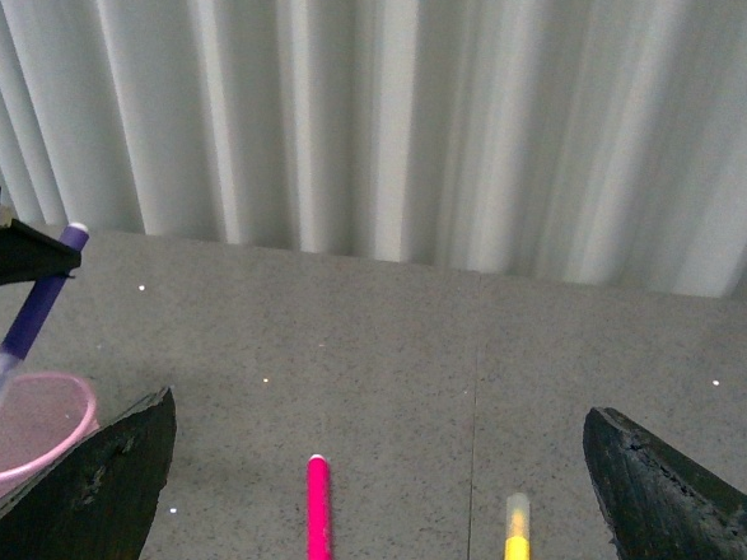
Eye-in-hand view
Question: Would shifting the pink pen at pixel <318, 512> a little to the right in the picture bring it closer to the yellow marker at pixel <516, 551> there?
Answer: Yes

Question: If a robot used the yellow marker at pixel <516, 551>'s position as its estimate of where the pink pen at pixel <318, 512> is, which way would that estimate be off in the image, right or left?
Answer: Right

